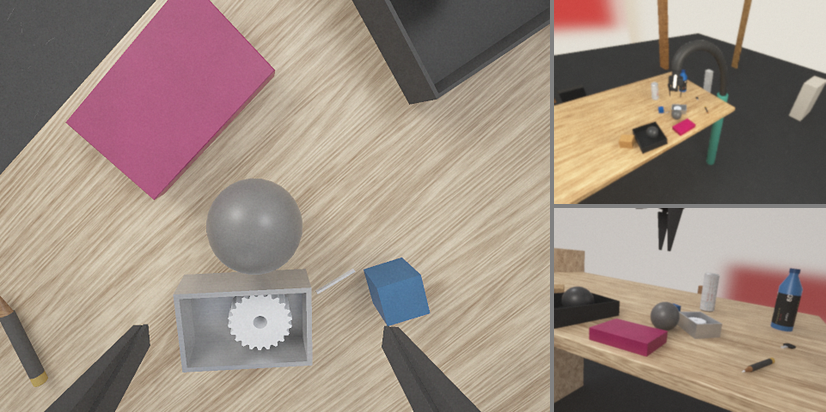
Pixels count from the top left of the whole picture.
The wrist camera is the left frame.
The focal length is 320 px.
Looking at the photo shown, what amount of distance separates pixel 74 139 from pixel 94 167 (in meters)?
0.026

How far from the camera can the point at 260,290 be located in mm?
246

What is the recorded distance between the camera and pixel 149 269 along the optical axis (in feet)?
0.906

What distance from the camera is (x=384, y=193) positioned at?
26.8 cm

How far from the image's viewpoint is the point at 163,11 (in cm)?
20.8

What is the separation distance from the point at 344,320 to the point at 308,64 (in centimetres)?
22.2

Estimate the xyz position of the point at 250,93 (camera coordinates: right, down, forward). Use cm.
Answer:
(-1.7, -7.8, 22.1)

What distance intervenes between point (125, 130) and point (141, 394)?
24.7 centimetres

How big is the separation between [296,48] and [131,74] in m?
0.119

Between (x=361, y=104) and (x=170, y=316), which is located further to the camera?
(x=170, y=316)

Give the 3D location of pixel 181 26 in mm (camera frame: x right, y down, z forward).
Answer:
(-62, -118, 210)

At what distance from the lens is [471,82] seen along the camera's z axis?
0.819ft

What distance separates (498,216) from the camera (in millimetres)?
275

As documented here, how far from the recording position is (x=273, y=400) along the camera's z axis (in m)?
0.311

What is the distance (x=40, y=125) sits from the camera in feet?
3.450

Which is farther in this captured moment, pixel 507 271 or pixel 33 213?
pixel 507 271
